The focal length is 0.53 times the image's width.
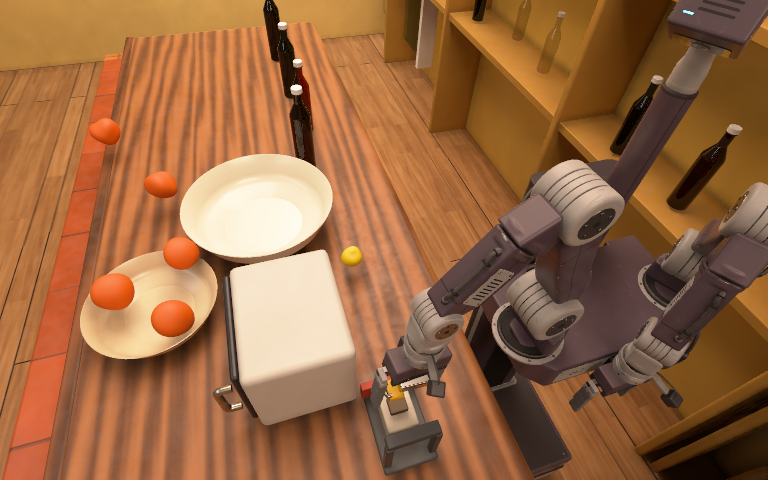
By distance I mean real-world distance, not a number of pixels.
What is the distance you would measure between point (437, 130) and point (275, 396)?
2695 millimetres

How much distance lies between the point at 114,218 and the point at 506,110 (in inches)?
88.38

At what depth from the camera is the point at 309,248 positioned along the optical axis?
4.174 feet

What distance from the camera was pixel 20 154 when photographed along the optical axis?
2867 millimetres

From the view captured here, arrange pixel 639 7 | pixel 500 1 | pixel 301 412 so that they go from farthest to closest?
pixel 500 1 > pixel 639 7 > pixel 301 412

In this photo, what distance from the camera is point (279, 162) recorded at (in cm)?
139.8

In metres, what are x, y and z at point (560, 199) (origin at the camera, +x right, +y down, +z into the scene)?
(0.225, -0.052, 0.533)

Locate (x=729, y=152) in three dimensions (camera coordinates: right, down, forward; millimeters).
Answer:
(1181, -299, 1432)

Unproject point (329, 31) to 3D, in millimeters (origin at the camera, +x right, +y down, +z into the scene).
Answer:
(-539, -2061, 4142)

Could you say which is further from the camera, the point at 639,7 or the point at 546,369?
the point at 639,7

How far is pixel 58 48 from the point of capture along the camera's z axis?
3566mm

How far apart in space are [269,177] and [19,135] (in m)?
2.79

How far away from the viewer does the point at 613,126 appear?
1793 mm

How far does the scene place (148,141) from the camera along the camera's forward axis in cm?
158.9

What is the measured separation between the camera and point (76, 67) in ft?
12.00

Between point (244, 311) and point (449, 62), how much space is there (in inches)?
96.79

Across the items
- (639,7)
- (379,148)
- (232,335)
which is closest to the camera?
(232,335)

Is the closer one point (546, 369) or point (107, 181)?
point (546, 369)

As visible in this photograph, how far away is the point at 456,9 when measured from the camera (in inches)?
99.94

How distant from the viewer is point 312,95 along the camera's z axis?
6.049ft

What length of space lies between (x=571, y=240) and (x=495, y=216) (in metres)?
2.14

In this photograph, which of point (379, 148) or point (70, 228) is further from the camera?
point (379, 148)

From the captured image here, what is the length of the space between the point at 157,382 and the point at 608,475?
1714 mm
